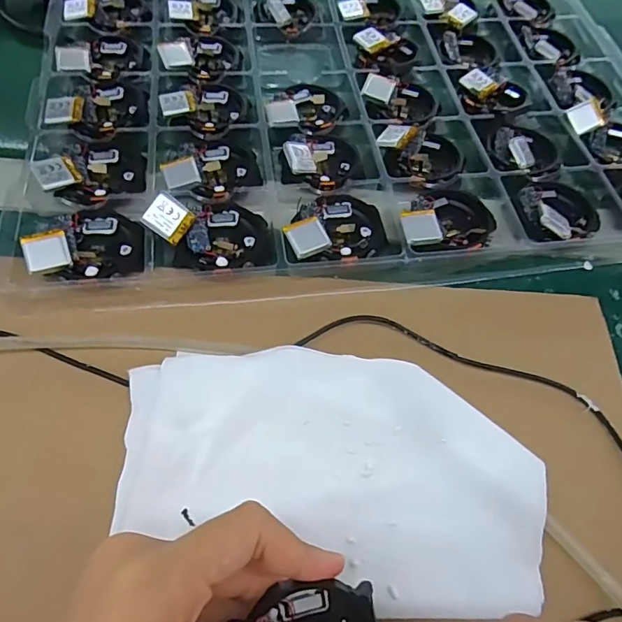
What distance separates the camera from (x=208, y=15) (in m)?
0.39

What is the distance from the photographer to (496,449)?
0.23m

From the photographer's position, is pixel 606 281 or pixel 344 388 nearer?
pixel 344 388

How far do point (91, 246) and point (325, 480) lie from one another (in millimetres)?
183

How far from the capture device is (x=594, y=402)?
249 millimetres

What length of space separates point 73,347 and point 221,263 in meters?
0.09

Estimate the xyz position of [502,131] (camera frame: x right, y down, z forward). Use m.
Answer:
(0.134, -0.127, 0.342)

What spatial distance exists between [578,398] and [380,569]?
13.4 centimetres

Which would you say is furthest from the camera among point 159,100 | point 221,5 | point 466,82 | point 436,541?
point 221,5

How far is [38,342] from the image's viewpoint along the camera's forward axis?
24.6 centimetres

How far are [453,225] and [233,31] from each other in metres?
0.25

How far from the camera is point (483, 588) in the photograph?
19.8 centimetres

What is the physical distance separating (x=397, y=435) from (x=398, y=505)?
0.03 m

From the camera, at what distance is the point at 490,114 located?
1.135ft

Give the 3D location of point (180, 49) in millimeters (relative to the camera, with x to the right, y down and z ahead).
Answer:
(-97, -193, 360)

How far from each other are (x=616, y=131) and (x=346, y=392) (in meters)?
0.29

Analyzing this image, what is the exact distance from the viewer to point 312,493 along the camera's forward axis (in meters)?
0.22

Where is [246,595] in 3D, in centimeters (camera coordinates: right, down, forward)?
(-2.3, 10.2, 17.5)

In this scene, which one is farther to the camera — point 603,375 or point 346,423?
point 603,375

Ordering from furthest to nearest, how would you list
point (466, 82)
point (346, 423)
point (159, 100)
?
1. point (466, 82)
2. point (159, 100)
3. point (346, 423)

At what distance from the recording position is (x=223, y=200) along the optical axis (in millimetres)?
294

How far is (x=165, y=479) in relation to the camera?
0.22 metres

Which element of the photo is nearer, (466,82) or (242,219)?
(242,219)
